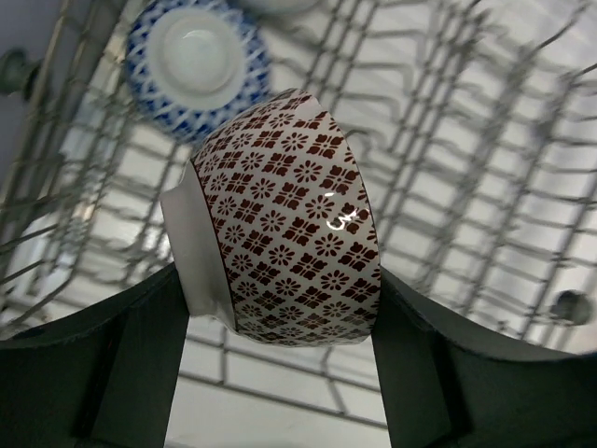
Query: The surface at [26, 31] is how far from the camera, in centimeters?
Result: Approx. 21.0 cm
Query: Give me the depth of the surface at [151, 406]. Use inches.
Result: Approx. 4.1 in
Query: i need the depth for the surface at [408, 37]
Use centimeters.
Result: Approx. 33.3 cm
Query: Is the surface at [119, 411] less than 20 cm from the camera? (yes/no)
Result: Yes
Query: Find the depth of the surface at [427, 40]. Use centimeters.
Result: Approx. 33.7 cm
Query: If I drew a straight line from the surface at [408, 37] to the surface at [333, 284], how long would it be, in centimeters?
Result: Approx. 30.6 cm
